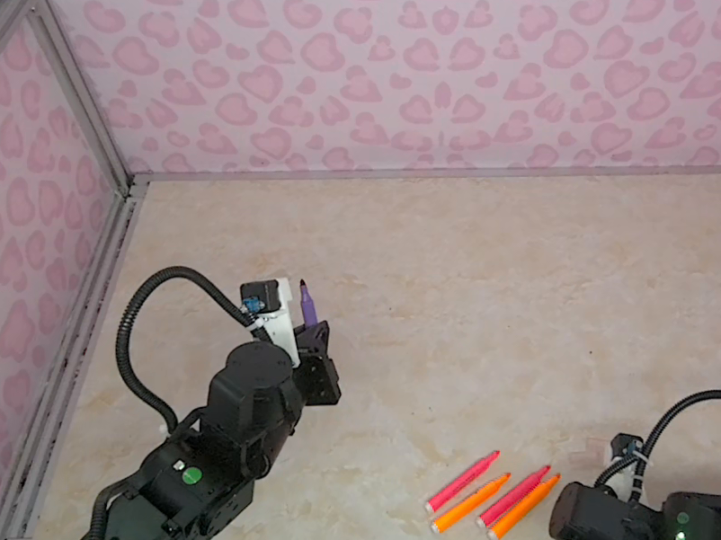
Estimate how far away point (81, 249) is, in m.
1.151
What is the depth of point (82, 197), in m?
1.150
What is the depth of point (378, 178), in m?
1.234
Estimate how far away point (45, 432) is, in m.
0.958
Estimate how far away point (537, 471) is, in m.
0.884
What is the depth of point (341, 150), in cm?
123.2
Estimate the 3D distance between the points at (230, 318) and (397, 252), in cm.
51.3
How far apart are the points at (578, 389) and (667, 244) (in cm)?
32.3
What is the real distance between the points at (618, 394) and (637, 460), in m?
0.221
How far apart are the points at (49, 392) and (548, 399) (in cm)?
74.1
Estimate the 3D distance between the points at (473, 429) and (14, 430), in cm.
65.4
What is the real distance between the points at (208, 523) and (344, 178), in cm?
77.4
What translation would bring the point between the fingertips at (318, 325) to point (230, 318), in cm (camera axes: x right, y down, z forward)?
-6.4, -2.7, -14.5
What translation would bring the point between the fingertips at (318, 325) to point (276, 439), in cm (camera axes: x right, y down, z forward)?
-1.7, 8.2, -16.3
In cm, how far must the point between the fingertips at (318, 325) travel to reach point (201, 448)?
21.7
